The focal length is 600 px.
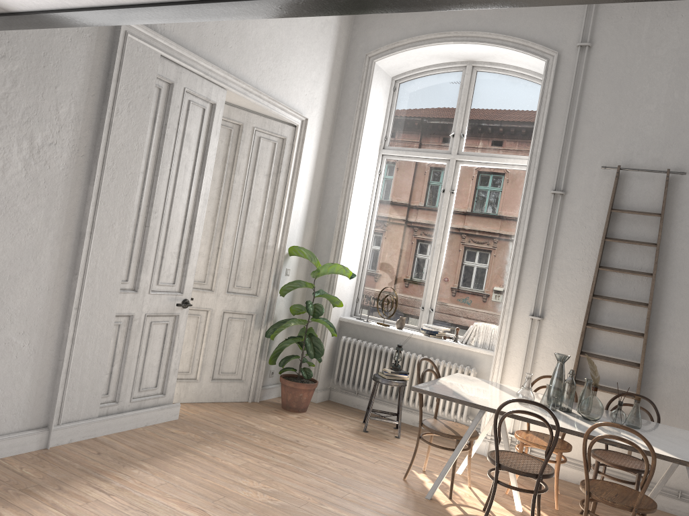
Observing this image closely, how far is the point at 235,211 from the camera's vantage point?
5662 mm

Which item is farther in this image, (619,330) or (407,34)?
(407,34)

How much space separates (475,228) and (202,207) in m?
2.89

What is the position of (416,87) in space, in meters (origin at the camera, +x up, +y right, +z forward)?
(1.99, 0.82, 6.74)

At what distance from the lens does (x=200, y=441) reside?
15.2 feet

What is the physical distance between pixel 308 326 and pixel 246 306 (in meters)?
0.95

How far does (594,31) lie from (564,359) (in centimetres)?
307

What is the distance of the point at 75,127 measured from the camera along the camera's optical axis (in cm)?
381

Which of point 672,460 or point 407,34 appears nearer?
point 672,460

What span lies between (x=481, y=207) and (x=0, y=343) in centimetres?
456

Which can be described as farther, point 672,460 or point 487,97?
point 487,97

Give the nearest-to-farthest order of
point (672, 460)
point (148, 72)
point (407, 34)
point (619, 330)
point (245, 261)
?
point (672, 460)
point (148, 72)
point (619, 330)
point (245, 261)
point (407, 34)

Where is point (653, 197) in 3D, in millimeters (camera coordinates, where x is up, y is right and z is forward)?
(558, 2638, 5092)

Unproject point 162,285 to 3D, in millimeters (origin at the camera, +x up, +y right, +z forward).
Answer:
(-176, -1445, 4738)

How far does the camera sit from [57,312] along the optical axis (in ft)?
12.8

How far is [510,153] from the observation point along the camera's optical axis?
6192 mm

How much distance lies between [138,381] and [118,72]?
232cm

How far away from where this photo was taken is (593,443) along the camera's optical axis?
355 centimetres

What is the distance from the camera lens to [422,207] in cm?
660

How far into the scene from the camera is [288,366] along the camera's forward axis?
6538 millimetres

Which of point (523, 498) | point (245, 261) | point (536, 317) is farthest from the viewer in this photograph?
point (245, 261)

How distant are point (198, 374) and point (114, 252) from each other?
71.0 inches

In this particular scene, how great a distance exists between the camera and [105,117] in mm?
3941
